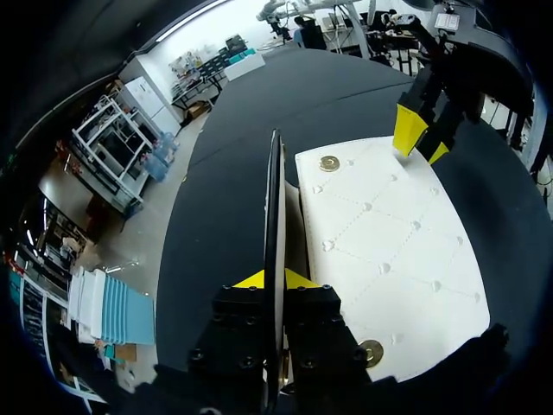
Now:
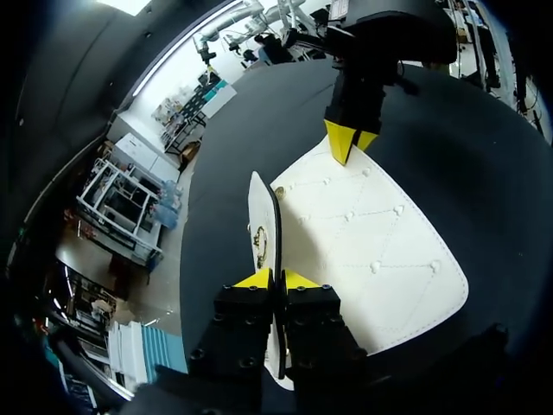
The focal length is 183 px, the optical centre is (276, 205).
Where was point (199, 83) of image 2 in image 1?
[225, 45]
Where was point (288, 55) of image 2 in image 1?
[323, 44]
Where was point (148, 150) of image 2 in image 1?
[155, 97]
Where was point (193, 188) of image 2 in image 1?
[198, 147]
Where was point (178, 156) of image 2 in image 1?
[183, 111]
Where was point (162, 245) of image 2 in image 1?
[145, 195]
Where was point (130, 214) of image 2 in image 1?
[121, 158]
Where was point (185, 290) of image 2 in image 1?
[167, 259]
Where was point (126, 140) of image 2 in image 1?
[137, 83]
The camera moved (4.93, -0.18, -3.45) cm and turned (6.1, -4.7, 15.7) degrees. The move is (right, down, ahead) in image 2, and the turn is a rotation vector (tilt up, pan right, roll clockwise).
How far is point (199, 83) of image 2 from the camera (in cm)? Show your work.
In image 1: (225, 45)
Lens distortion: too large to triangulate
Depth by eye ≈ 394.8 cm
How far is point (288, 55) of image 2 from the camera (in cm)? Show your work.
In image 1: (323, 44)
Lens distortion: too large to triangulate
Depth by eye ≈ 318.6 cm
